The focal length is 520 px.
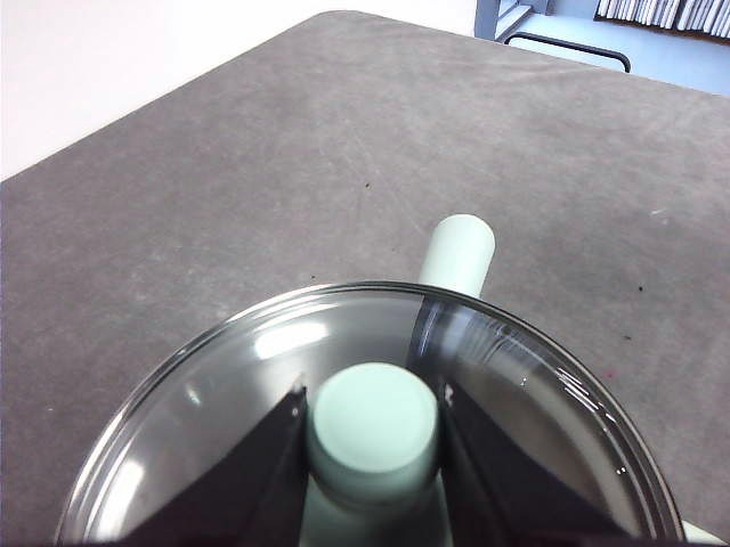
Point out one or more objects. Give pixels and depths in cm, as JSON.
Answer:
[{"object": "lid", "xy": [228, 422], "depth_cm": 16.9}]

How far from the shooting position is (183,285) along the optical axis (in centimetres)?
38.8

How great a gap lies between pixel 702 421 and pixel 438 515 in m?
0.272

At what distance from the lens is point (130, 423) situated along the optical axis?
6.11 inches

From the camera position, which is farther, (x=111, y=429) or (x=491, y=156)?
(x=491, y=156)

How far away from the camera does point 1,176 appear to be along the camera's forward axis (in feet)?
1.565

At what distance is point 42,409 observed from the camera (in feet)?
1.033

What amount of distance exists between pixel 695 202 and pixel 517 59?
310mm

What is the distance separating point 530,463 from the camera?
3.27 inches

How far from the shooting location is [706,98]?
599mm

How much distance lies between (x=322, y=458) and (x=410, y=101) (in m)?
0.539

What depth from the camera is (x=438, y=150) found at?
0.520 m

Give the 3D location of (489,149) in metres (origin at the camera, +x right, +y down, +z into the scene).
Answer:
(0.117, -0.125, 0.522)

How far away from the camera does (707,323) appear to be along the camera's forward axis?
36.8 centimetres

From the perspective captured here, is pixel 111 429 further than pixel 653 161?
No

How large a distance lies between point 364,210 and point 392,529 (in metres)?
0.360

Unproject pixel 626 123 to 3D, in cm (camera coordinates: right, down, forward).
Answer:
(27.1, -16.1, 55.7)

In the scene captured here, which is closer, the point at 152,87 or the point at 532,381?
the point at 532,381
